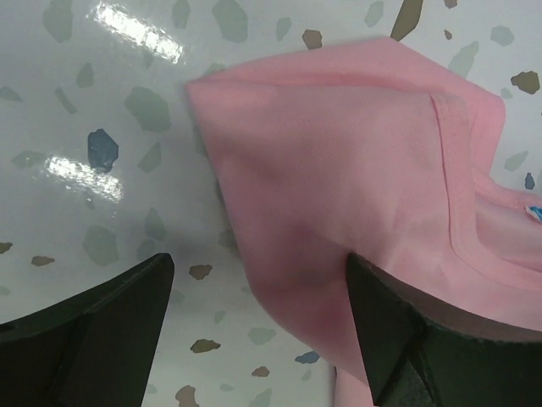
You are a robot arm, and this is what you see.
Operator: Exercise: find the lateral displacement from the fingertips to the pink cloth seen at 356,147.
Robot: Roughly 1.7 in to the right for the pink cloth seen at 356,147.
